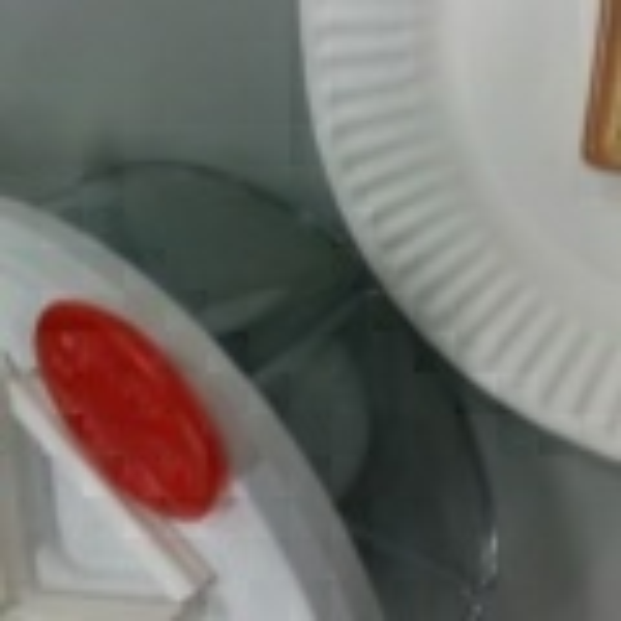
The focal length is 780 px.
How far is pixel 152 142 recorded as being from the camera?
291 millimetres

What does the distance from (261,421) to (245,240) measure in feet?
0.325

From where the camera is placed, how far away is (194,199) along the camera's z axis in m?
0.283

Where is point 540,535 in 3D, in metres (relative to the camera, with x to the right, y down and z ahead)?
(0.067, 0.066, 0.260)

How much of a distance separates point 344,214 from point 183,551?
11.4cm

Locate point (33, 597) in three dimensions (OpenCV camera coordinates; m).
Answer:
(-0.099, 0.086, 0.261)

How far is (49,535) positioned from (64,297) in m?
0.099

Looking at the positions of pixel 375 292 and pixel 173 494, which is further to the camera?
pixel 375 292

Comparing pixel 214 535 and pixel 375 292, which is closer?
pixel 214 535

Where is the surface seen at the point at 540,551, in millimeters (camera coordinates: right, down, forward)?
(68, 72, 262)

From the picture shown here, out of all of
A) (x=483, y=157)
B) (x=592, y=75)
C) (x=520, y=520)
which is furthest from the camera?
(x=520, y=520)

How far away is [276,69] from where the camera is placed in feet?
0.837

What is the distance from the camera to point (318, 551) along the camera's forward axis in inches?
7.44

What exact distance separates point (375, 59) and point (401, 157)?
0.027 meters

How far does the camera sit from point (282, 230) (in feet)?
0.871

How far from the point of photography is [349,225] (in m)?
0.232

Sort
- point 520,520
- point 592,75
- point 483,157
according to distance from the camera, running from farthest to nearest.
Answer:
point 520,520 → point 483,157 → point 592,75

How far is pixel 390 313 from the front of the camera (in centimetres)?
25.9

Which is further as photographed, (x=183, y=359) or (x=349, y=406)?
(x=349, y=406)

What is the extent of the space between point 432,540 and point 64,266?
0.162m

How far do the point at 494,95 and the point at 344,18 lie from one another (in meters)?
0.046

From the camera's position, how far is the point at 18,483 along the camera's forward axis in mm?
247

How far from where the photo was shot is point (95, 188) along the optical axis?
0.305 metres
